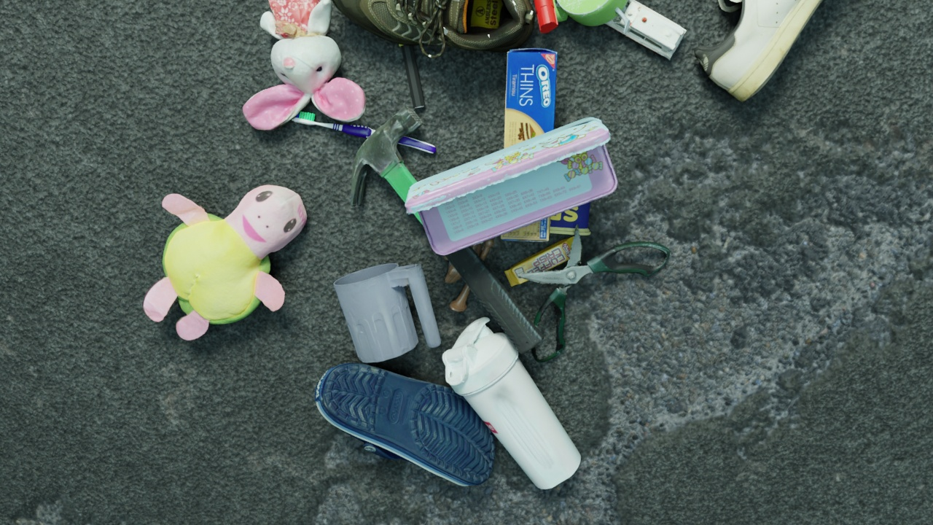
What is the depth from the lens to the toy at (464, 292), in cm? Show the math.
Opposite edges: (490, 239), (458, 312)
Real size across the line of sight ≈ 9.9 cm
Size in pixels = √((490 − 458)² + (312 − 239)²) = 80 px
Focal length ≈ 670 px
Depth = focal length × real size ÷ size in pixels = 670 × 9.9 ÷ 80 = 82.9 cm
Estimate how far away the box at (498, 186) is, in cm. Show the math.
Opposite edges: (406, 211), (610, 135)
Real size across the line of sight ≈ 22.2 cm
Size in pixels = √((610 − 406)² + (211 − 135)²) = 218 px
Depth = focal length × real size ÷ size in pixels = 670 × 22.2 ÷ 218 = 68.2 cm
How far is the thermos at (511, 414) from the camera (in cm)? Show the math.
Opposite edges: (457, 337), (570, 477)
Real size across the line of sight ≈ 22.6 cm
Size in pixels = √((570 − 457)² + (477 − 337)²) = 180 px
Depth = focal length × real size ÷ size in pixels = 670 × 22.6 ÷ 180 = 84.1 cm
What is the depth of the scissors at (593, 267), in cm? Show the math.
Opposite edges: (532, 355), (665, 246)
Real size across the line of sight ≈ 21.5 cm
Size in pixels = √((665 − 532)² + (355 − 246)²) = 172 px
Depth = focal length × real size ÷ size in pixels = 670 × 21.5 ÷ 172 = 83.8 cm
